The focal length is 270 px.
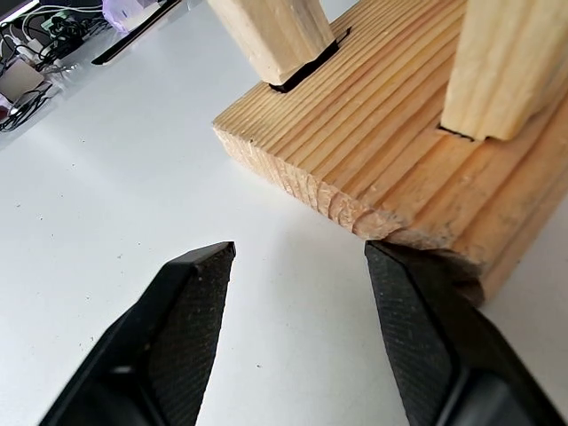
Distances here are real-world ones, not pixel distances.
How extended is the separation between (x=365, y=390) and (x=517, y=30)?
10.0 cm

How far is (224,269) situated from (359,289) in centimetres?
4.7

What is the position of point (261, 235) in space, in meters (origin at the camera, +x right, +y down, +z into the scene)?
(-0.014, 0.002, 0.123)

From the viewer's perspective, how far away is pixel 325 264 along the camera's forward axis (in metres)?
0.104

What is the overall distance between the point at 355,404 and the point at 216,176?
0.429 feet

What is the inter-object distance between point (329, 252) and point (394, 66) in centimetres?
9.3

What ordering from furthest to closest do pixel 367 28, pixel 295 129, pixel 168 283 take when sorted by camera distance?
pixel 367 28 > pixel 295 129 > pixel 168 283

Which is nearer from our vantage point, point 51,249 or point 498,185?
point 498,185

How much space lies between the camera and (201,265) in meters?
0.072

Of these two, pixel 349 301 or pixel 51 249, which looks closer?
pixel 349 301

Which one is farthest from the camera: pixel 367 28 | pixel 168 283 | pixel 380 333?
pixel 367 28

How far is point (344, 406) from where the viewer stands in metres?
0.078

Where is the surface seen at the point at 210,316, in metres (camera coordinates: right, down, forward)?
(-0.024, 0.025, 0.079)

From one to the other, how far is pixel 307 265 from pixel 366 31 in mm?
141

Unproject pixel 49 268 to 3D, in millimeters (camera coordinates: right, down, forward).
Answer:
(-143, 22, 158)

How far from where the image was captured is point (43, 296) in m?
0.145

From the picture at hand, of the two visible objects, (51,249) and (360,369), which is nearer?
(360,369)

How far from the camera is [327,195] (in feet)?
0.338

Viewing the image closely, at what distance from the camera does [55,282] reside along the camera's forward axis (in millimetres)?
149

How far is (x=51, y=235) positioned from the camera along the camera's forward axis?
0.179 m

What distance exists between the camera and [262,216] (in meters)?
0.129

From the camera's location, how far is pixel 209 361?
77 mm

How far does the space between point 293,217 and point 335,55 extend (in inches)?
3.95
